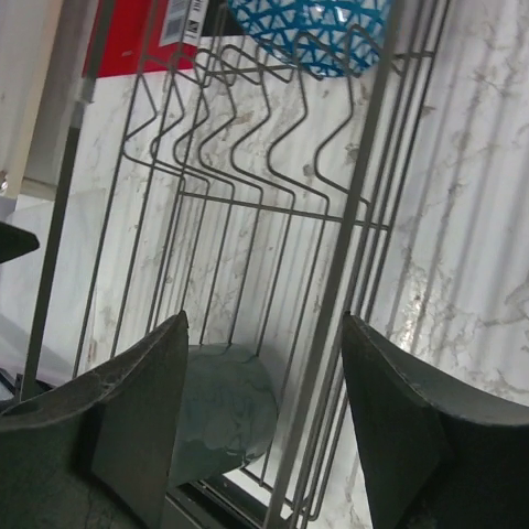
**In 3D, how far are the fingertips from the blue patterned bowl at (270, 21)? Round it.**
around 0.24 m

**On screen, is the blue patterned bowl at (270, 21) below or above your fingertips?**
above

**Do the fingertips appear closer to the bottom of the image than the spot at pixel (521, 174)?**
yes

